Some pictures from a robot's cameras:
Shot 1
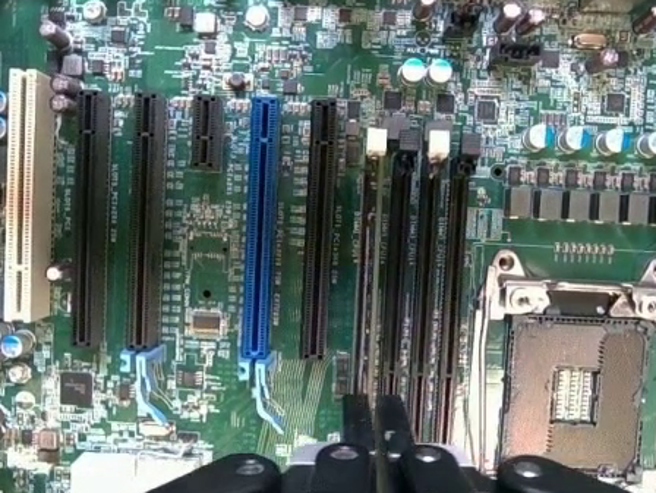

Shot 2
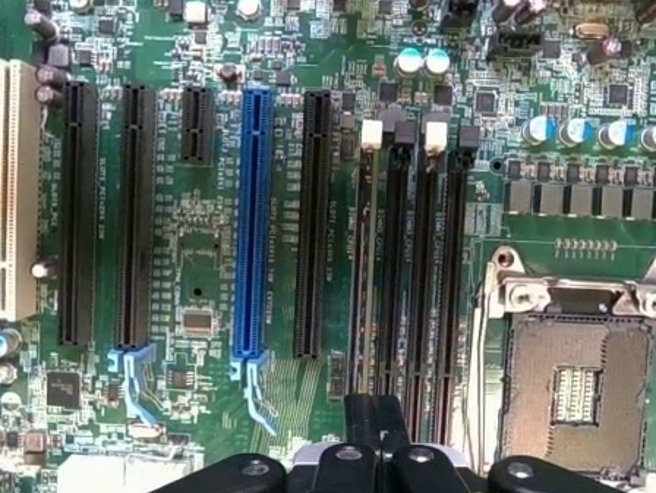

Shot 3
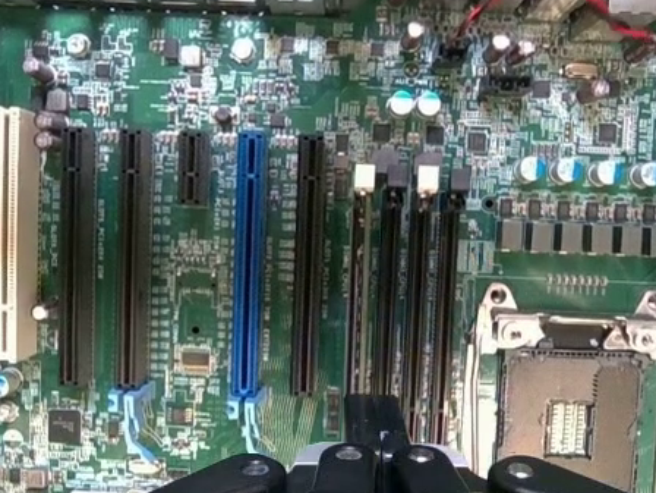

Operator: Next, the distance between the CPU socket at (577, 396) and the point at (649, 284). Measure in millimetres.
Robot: 48
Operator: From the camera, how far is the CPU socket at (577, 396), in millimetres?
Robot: 205
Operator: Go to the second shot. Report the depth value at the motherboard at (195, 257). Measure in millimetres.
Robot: 204
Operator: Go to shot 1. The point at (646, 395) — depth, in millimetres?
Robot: 210
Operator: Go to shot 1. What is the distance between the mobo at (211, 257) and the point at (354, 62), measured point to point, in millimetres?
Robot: 87
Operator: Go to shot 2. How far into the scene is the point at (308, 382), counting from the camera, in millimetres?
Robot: 205
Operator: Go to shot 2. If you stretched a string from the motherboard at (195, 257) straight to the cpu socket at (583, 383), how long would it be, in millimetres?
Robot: 144
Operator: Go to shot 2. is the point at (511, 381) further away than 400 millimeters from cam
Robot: no
